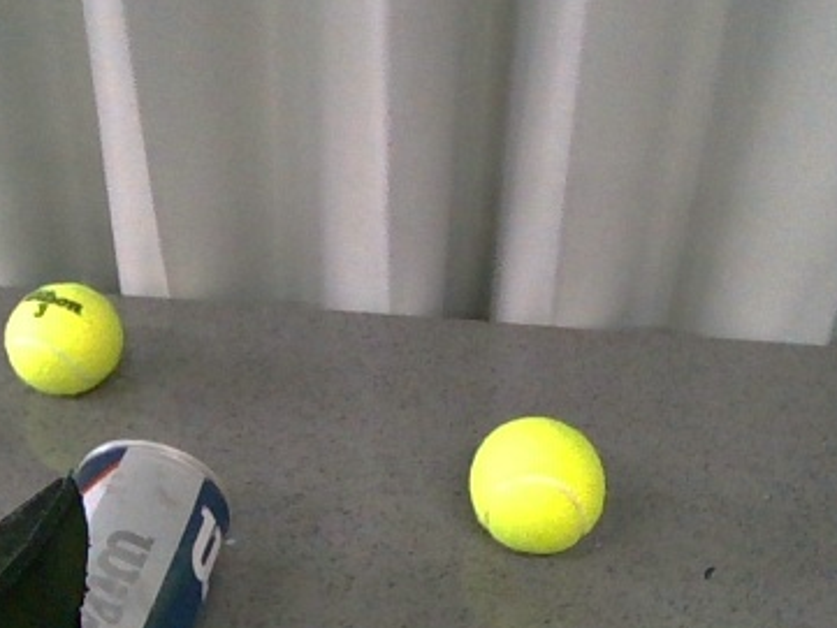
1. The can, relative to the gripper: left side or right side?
left
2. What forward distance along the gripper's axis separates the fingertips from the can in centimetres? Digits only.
21.8
